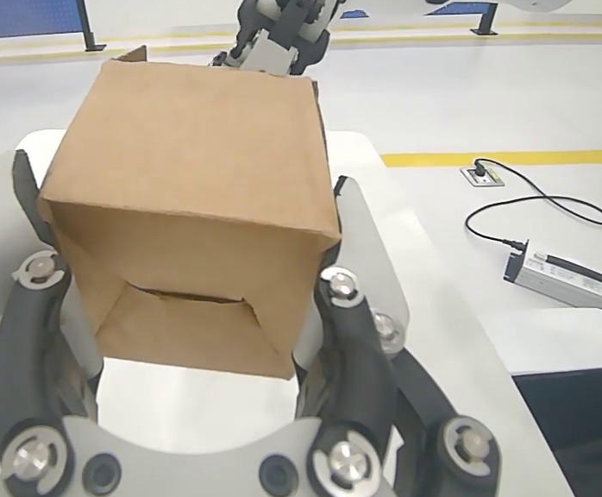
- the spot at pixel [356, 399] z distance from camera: 0.08 meters
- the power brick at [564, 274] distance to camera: 1.32 meters
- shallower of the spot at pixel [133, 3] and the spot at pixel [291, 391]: the spot at pixel [291, 391]
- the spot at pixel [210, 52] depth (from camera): 2.72 meters
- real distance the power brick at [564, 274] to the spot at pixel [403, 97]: 1.30 meters
